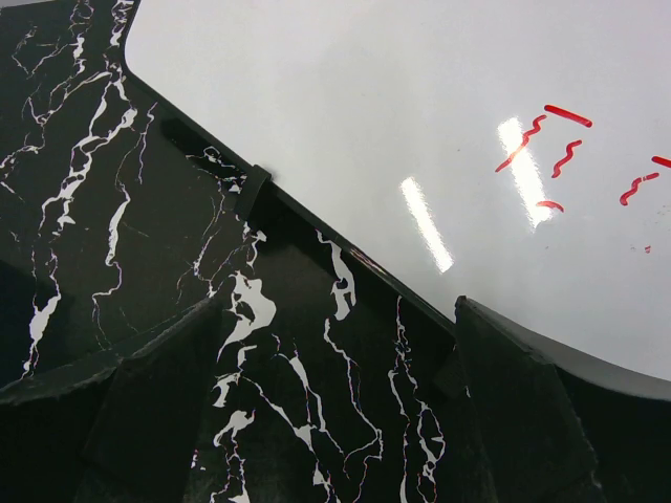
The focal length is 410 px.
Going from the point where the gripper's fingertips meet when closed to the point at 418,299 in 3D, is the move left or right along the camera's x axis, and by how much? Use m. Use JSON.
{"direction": "right", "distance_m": 0.040}

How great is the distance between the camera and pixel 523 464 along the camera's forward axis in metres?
0.094

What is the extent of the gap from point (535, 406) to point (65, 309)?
0.255m

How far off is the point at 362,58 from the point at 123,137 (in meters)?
0.199

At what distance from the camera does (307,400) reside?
20.6 centimetres

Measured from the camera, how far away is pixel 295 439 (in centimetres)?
19.8

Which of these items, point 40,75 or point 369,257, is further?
point 40,75

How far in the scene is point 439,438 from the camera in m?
0.194

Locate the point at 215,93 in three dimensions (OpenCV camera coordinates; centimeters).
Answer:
(-7.7, -10.1, 25.4)

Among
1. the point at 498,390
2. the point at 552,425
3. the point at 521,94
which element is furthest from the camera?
the point at 521,94

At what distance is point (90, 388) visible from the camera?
7.4 centimetres

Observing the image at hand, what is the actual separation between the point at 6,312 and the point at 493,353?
0.274 metres

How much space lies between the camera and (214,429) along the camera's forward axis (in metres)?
0.203

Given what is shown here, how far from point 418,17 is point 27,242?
27.4 centimetres

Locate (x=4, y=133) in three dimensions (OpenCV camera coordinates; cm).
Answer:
(-26.1, -9.5, 31.7)

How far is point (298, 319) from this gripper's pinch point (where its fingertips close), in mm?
82

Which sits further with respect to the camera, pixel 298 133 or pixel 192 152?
pixel 192 152

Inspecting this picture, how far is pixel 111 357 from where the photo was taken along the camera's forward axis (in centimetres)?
9.3

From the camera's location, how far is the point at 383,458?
191 mm

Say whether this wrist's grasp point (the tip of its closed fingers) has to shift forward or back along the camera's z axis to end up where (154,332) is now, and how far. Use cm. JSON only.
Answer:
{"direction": "back", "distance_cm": 3.8}

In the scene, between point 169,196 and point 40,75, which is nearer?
point 169,196

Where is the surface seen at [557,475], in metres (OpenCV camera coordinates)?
(0.043, 0.043, 0.080)

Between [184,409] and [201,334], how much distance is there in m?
0.024

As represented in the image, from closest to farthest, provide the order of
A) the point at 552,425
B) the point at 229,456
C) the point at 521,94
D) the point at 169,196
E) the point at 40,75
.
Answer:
1. the point at 552,425
2. the point at 521,94
3. the point at 229,456
4. the point at 169,196
5. the point at 40,75

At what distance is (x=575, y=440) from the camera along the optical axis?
0.240ft

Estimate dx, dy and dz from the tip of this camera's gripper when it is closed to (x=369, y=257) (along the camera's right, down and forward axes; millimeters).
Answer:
(17, -19, 60)

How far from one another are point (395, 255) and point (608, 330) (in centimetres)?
9.4
